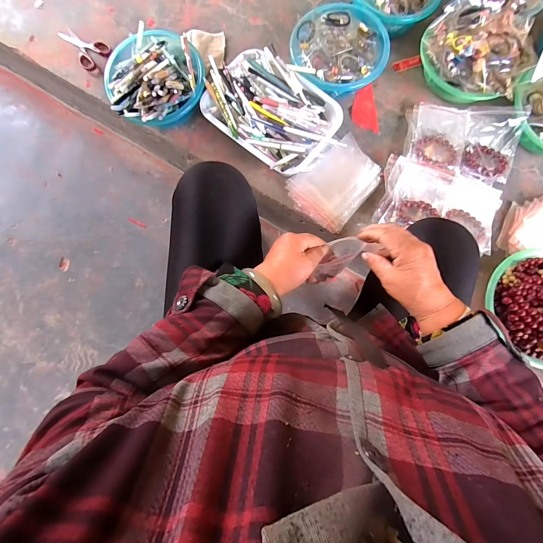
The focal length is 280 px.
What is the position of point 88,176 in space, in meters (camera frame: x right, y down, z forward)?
(-0.555, -0.288, 0.855)

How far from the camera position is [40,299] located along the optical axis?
0.813 metres

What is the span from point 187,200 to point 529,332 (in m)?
0.684

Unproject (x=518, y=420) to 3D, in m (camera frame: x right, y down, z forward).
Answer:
(0.243, 0.147, 0.278)

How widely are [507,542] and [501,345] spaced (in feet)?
0.717

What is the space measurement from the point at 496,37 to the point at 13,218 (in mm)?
1325

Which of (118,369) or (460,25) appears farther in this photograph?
(460,25)

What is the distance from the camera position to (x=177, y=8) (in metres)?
0.752

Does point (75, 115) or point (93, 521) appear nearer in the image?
point (93, 521)

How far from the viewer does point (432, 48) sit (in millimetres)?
652

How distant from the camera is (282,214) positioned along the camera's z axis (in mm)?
715

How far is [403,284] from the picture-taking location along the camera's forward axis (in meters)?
0.334

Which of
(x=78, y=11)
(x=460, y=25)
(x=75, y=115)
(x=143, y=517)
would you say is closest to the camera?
(x=143, y=517)

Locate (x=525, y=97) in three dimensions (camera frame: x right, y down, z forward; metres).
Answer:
(0.582, -0.400, 0.647)

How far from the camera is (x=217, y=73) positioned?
630 millimetres

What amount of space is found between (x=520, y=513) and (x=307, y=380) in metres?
0.132

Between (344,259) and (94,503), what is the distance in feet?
1.280

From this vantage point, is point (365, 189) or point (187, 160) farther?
point (187, 160)

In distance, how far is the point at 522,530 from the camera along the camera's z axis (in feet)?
0.464

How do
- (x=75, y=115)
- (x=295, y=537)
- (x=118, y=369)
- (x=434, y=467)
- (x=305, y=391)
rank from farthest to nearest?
(x=75, y=115) → (x=118, y=369) → (x=305, y=391) → (x=434, y=467) → (x=295, y=537)

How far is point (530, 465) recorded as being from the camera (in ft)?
0.624

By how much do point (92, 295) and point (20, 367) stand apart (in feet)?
0.866

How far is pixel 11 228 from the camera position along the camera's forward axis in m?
0.821
